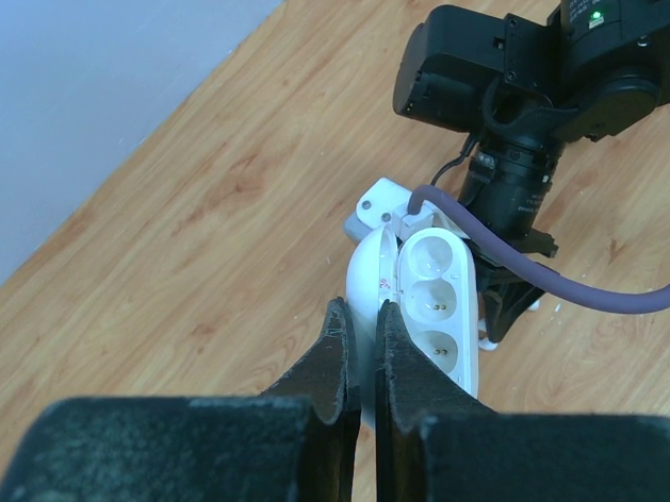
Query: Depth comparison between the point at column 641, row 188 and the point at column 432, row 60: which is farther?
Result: The point at column 641, row 188.
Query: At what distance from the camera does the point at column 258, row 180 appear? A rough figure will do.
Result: About 0.52 meters.
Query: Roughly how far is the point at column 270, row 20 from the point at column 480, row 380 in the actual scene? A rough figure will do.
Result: About 0.51 meters.
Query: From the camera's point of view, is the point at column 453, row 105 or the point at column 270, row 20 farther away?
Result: The point at column 270, row 20.
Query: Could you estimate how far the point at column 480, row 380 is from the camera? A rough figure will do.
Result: About 0.39 meters.
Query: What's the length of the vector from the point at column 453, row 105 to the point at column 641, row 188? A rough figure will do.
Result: About 0.25 meters.
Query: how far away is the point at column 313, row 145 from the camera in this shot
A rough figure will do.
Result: About 0.52 meters.
